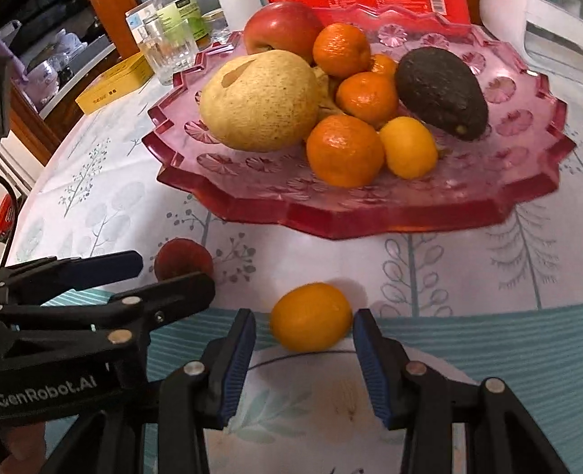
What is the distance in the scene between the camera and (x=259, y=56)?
0.432 feet

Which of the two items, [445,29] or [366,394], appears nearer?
[366,394]

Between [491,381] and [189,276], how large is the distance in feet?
0.415

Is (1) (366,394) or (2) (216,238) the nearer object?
(1) (366,394)

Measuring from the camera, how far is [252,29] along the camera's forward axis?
17.3 cm

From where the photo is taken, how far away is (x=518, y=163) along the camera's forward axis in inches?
3.73

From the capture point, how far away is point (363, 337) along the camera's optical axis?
10.1 cm

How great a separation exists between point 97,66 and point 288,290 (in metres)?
1.668

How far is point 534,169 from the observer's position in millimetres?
79

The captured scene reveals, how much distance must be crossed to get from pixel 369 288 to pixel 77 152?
1.526 ft

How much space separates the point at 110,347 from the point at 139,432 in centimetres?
2.8

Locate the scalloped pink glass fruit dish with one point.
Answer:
[393,212]

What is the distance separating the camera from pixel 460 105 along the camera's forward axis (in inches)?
4.88

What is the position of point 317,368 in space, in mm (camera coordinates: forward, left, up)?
(124, -12, -64)

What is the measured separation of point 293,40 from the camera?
0.555 feet

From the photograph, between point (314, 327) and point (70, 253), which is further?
point (70, 253)

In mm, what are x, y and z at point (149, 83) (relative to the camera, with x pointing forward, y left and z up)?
(384, 253, 270)

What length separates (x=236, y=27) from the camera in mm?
343
